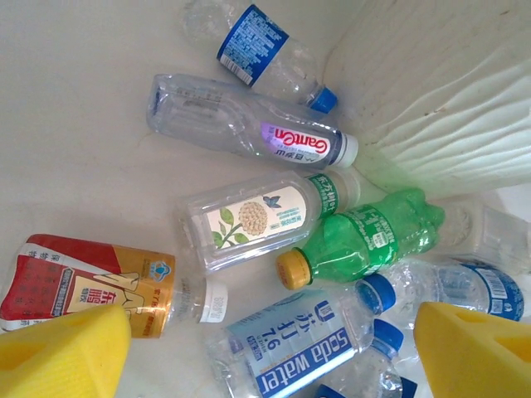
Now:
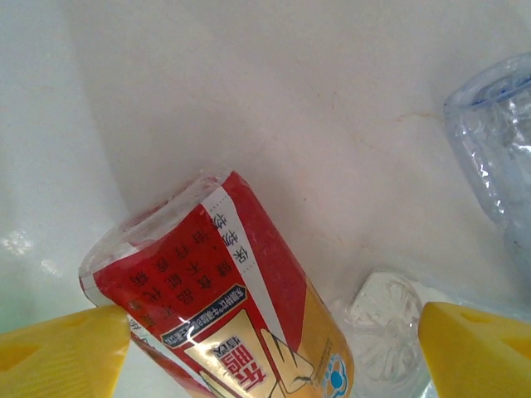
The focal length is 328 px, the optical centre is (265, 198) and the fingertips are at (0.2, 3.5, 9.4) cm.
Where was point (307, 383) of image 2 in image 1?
[139, 280]
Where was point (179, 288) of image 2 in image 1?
[39, 290]
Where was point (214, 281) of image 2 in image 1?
[52, 276]
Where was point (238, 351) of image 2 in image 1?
[91, 292]
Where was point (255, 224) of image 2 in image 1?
[53, 243]
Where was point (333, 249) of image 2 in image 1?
[157, 227]
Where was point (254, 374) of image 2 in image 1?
[109, 296]
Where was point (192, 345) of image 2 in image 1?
[68, 306]
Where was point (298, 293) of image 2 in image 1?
[106, 252]
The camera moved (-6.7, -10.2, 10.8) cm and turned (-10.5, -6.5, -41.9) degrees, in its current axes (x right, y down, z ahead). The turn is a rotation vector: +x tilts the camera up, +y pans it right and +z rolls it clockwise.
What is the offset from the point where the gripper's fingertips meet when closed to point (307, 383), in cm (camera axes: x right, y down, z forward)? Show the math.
Match in image 1: (139, 280)
Lens distortion: small
With the camera's turn undone = (139, 280) rotated by (10.5, 6.5, 41.9) degrees = (177, 134)
Disparity in y = 134 - 383 = -249 px
Pixels from centre = 134 - 198 = -64 px
Depth = (focal length · move down - pixels from centre · move ahead) / disparity = (328 · (-10.2) - (-64) · 10.8) / (-249) = (-3345.6 - (-691.2)) / (-249) = -2654.4 / (-249) = 10.7 cm
Right of the camera = (x - centre x) · depth / focal length = (307 - 265) · 10.7 / 328 = 1.4 cm
Down from the camera = (y - centre y) · depth / focal length = (383 - 198) · 10.7 / 328 = 6.0 cm
From the fingertips = (right, down, depth) - fingertips = (1.4, 6.0, 10.7) - (0.2, 3.5, 9.4) = (1.2, 2.5, 1.3) cm
Between the fingers? no
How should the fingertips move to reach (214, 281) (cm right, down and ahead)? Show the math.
Match in image 1: (52, 276)
Lens distortion: small
With the camera's turn undone = (52, 276) rotated by (10.5, 6.5, 41.9) degrees = (119, 76)
Disparity in y = 76 - 281 = -205 px
Pixels from centre = 76 - 198 = -122 px
Depth = (focal length · move down - pixels from centre · move ahead) / disparity = (328 · (-10.2) - (-122) · 10.8) / (-205) = (-3345.6 - (-1317.6)) / (-205) = -2028 / (-205) = 9.9 cm
Right of the camera = (x - centre x) · depth / focal length = (214 - 265) · 9.9 / 328 = -1.5 cm
Down from the camera = (y - centre y) · depth / focal length = (281 - 198) · 9.9 / 328 = 2.5 cm
From the fingertips = (right, down, depth) - fingertips = (-1.5, 2.5, 9.9) - (0.2, 3.5, 9.4) = (-1.7, -1.0, 0.5) cm
Between the fingers? maybe
